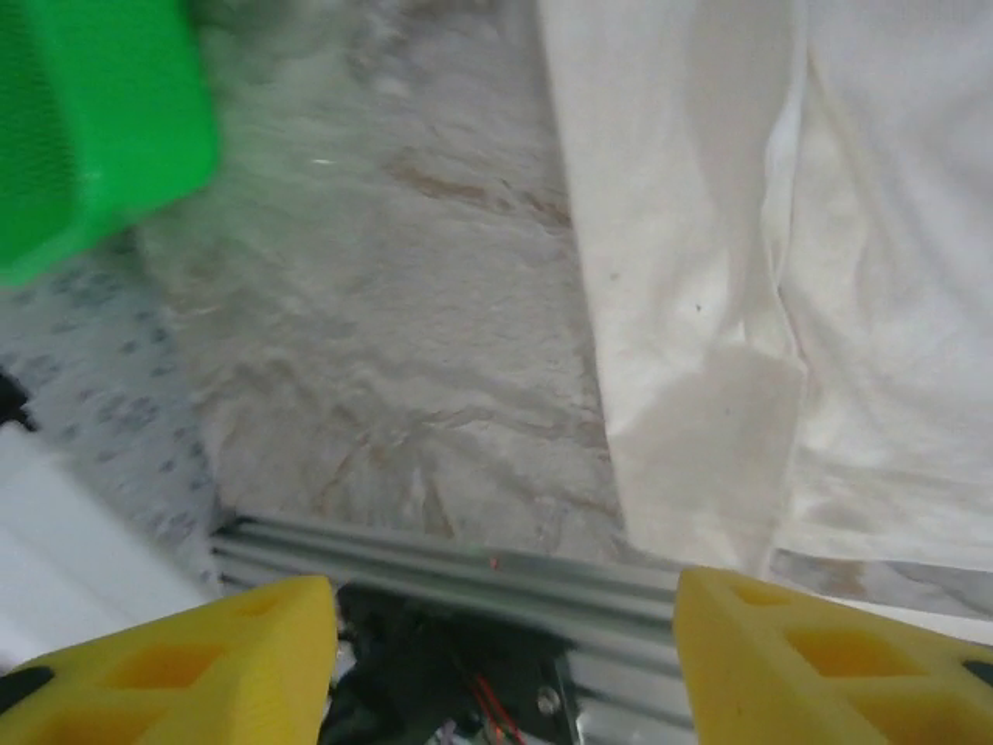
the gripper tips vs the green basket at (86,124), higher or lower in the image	lower
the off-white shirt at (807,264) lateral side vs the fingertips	right
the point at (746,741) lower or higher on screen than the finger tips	lower
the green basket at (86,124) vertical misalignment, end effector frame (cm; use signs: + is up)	5.6
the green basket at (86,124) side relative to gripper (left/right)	left
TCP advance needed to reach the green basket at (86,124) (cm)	26.1
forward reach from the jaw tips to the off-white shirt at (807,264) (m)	0.137
